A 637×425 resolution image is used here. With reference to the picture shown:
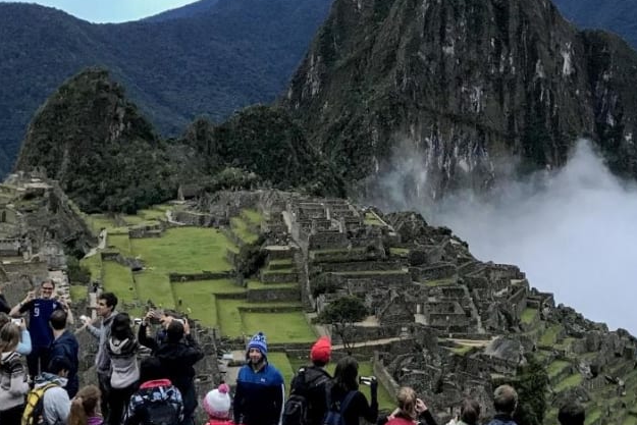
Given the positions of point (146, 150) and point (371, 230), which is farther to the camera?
point (146, 150)

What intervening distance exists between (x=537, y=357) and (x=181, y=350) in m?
24.6

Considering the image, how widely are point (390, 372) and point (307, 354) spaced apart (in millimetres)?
2414

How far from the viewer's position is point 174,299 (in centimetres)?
2746

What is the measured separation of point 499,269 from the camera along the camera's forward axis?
42.9 metres

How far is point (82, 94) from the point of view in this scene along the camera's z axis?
71.1 m

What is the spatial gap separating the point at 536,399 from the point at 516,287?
51.9 feet

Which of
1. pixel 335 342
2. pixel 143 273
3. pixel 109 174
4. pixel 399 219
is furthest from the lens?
pixel 109 174

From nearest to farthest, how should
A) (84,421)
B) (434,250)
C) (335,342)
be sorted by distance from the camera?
(84,421)
(335,342)
(434,250)

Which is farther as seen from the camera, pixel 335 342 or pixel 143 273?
pixel 143 273

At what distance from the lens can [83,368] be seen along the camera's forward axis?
1236cm

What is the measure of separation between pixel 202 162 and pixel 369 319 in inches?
1933

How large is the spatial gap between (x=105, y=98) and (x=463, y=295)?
1875 inches

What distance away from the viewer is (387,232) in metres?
38.4

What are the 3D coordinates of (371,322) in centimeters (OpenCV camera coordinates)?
(168, 346, 2711)

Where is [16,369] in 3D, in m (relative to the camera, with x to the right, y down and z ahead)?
(-2.58, 1.34, 7.52)

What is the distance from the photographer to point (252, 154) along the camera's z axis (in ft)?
259

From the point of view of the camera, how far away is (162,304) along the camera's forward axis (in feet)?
85.4

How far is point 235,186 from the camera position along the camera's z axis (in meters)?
60.9

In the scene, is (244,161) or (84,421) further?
(244,161)

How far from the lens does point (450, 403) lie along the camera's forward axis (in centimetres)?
2233

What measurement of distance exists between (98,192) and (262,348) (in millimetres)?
55978

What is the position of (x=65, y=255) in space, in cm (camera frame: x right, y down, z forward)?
(-878, 147, 3021)
